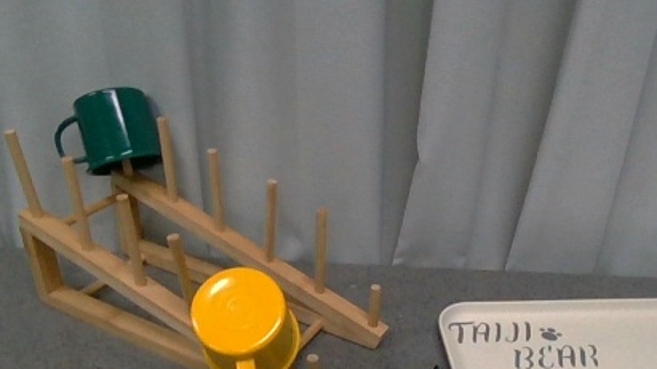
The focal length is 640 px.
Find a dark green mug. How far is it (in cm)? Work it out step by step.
Pixel: (115, 128)
Opposite edges: (100, 90), (112, 173)
Size in the image = √((112 - 100)² + (173 - 90)²) = 84 px
True size ≈ 7.9 cm
Depth = focal length · true size / size in the image = 640 · 7.9 / 84 = 60.2 cm
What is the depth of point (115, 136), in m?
0.600
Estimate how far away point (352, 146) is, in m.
0.630
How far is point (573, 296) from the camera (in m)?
0.686
